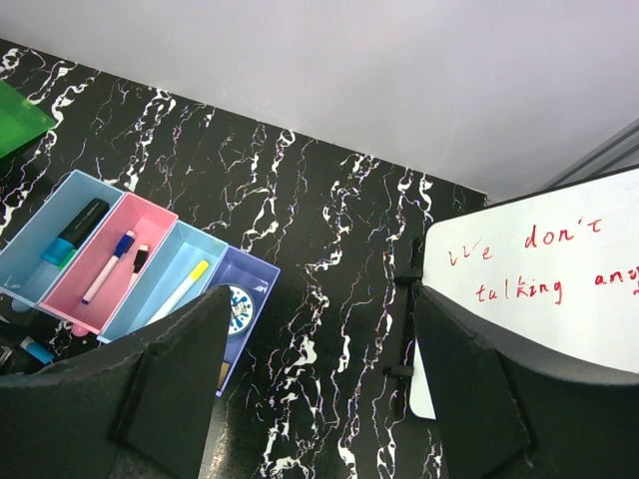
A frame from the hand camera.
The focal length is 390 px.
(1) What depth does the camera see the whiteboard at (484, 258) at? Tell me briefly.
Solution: Roughly 0.528 metres from the viewpoint.
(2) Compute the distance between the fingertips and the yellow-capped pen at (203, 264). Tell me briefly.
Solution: Something like 0.431 metres.
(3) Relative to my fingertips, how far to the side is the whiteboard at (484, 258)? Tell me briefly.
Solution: About 0.221 metres to the right.
